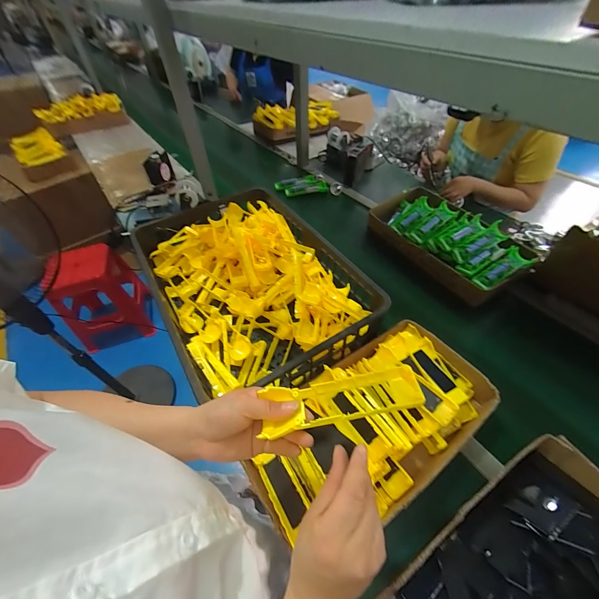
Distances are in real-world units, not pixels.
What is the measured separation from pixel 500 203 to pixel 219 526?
4.507 ft

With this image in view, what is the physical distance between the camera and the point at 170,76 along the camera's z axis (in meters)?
0.80

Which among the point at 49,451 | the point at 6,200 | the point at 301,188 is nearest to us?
the point at 49,451

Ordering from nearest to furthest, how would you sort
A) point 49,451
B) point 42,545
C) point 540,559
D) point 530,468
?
1. point 42,545
2. point 49,451
3. point 540,559
4. point 530,468

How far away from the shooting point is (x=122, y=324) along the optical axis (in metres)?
1.69

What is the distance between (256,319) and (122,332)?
1380 millimetres

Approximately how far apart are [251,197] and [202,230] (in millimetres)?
196

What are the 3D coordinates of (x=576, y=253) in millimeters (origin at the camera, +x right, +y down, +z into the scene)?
(589, -97, 609)

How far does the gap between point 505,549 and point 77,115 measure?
9.199 ft

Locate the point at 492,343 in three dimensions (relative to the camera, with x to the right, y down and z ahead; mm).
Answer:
(487, 112, 721)

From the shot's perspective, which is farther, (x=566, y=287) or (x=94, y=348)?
(x=94, y=348)

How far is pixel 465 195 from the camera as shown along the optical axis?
3.351 feet

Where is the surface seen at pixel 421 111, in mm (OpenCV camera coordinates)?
(642, -989, 1507)

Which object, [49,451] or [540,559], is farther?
[540,559]

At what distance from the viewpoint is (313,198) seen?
115.7 centimetres

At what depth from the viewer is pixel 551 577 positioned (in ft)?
1.27

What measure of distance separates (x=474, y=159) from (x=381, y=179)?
0.35 meters

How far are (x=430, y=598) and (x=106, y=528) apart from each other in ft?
1.43

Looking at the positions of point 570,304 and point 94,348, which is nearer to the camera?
point 570,304

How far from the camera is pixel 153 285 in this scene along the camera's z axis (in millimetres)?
650

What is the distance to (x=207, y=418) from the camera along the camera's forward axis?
0.29 metres

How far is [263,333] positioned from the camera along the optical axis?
0.70 metres

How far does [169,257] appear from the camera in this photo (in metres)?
0.86
